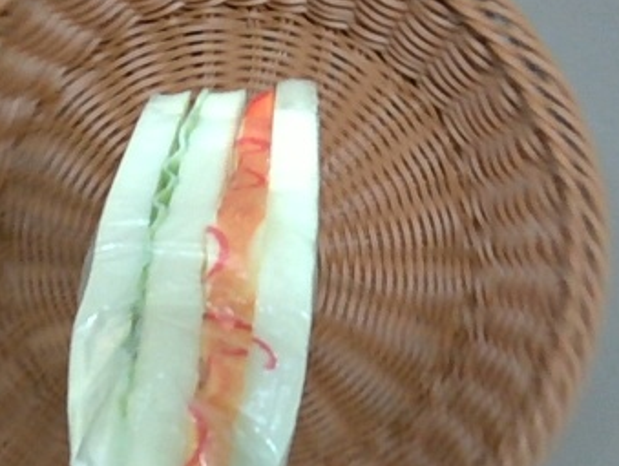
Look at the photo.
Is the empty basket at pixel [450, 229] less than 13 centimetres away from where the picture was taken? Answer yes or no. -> No.
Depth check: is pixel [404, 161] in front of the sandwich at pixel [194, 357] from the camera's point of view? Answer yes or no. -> No.
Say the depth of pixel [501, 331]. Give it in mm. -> Estimated at 313 millimetres.
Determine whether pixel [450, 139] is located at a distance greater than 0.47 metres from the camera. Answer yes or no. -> No.
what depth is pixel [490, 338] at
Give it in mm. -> Looks like 317 millimetres.
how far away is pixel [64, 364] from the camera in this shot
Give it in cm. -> Somewhere near 31.6 centimetres.
